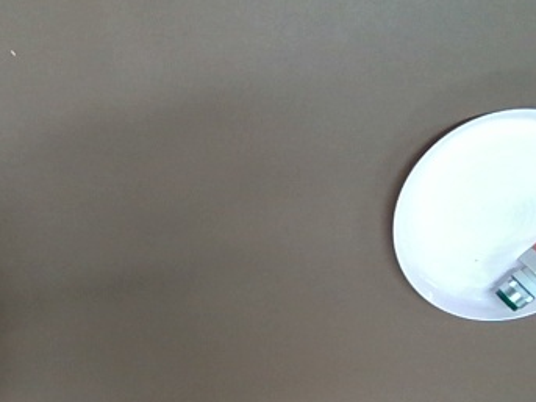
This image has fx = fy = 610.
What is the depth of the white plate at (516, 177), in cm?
53.1
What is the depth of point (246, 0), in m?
0.483
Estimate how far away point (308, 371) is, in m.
0.604
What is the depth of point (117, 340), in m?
0.615
